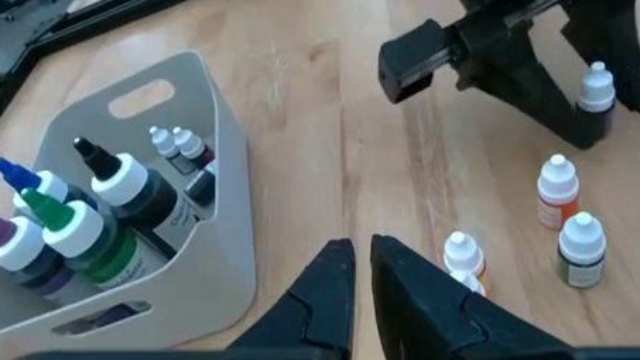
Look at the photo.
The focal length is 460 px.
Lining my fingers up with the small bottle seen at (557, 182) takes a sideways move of 104 millimeters to the right.
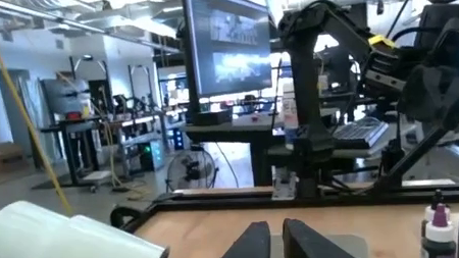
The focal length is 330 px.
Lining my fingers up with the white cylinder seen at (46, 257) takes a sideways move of 175 millimeters to the left.
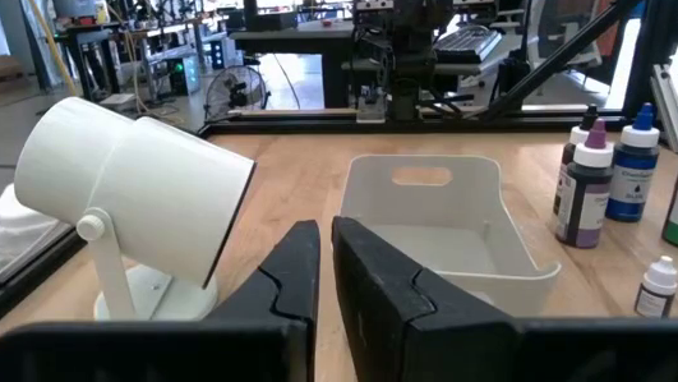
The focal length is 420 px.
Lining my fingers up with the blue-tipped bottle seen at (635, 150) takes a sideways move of 330 millimeters to the right.
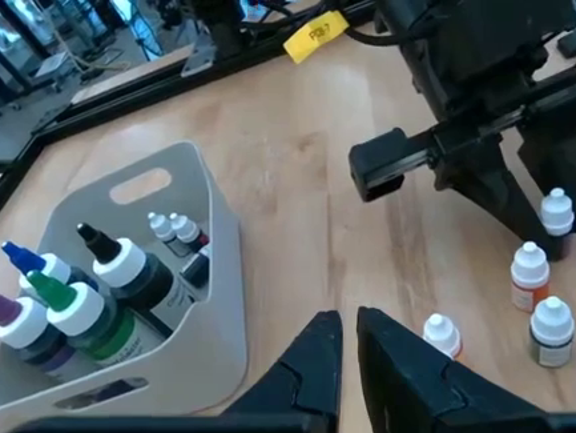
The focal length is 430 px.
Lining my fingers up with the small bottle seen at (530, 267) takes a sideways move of 103 millimeters to the right.
